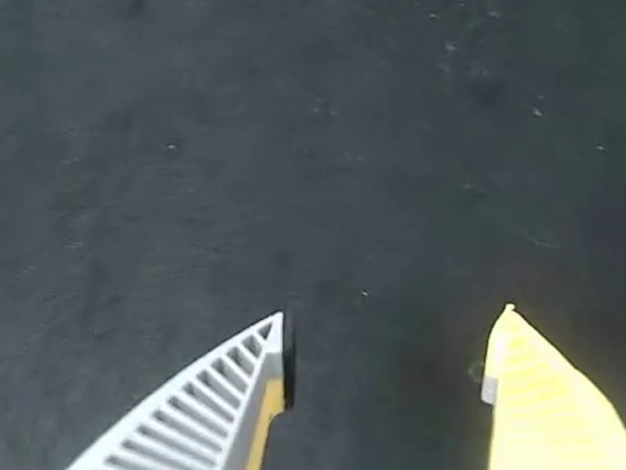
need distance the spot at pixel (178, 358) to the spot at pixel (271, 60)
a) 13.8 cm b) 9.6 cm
b
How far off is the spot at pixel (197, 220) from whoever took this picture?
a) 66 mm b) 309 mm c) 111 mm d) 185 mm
d
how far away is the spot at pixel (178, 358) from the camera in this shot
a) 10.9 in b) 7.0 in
b
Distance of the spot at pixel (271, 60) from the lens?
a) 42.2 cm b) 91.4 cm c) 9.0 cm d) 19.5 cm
d
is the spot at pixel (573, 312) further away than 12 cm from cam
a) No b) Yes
b
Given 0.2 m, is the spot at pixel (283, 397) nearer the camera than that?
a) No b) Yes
b
